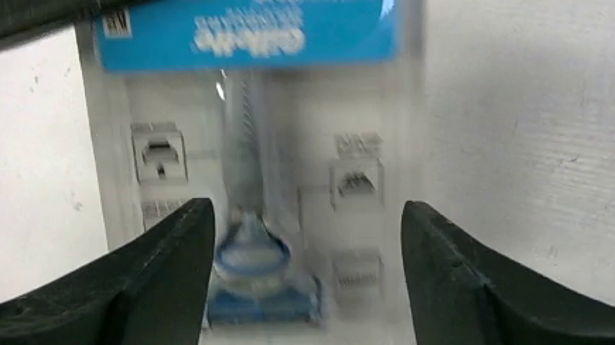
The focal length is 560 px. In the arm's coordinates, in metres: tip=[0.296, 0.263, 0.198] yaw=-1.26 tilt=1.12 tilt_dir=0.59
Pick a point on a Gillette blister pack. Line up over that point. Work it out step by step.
Gillette blister pack: at (259, 92)
Going straight down, the gripper lands at: (341, 208)
Error right in the picture ≈ -0.012 m
Error up in the picture ≈ 0.032 m
Picture right, in the arm's axes = (cos(yaw), sin(yaw)) = (cos(-1.26), sin(-1.26)) = (0.306, -0.952)
Picture up, in the arm's axes = (-sin(yaw), cos(yaw)) = (0.952, 0.306)
Move = error right · picture right + error up · picture up = -0.012 · (0.306, -0.952) + 0.032 · (0.952, 0.306) = (0.027, 0.021) m
Goal = tip + move = (0.296, 0.263) + (0.027, 0.021) = (0.323, 0.284) m
Length of the move = √(0.027² + 0.021²) = 0.034 m
Lined up to begin with (within 0.02 m)? 0.034 ≥ 0.02, so no
